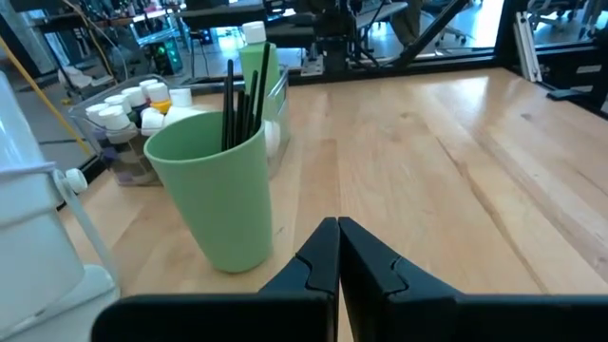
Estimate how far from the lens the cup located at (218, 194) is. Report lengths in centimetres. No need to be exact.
I'd estimate 22 cm.
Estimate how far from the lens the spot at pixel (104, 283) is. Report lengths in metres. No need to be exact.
0.27 m.
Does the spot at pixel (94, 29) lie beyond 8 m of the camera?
No
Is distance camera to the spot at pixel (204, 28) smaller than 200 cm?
Yes
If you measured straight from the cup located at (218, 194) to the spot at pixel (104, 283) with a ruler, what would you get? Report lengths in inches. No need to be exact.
~6 in
